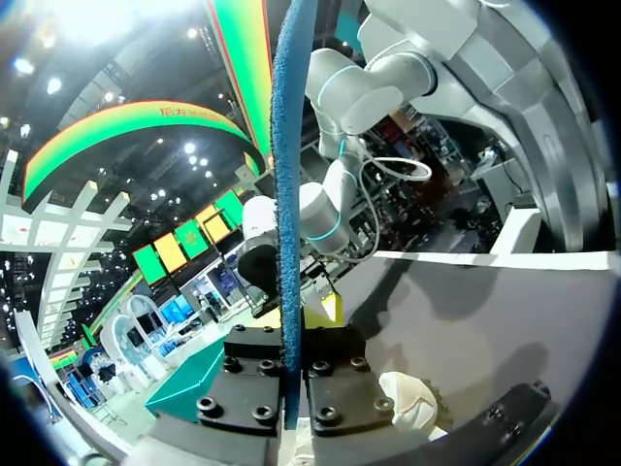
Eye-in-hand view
- the spot at column 391, row 337 depth value: 0.34m.
- estimated depth of the spot at column 228, row 282: 5.99m.
- direct distance the spot at column 432, row 373–the spot at column 201, row 241: 7.13m.
- nearest pick (the spot at column 466, row 163, the spot at column 222, row 125): The spot at column 466, row 163.
- the spot at column 201, row 241 depth (from camera): 6.35m.
- the spot at column 432, row 373 camera distance: 0.19m.
- distance camera to the spot at column 391, row 323: 0.38m.
- range the spot at column 391, row 337 to the spot at column 228, row 282: 6.32m.
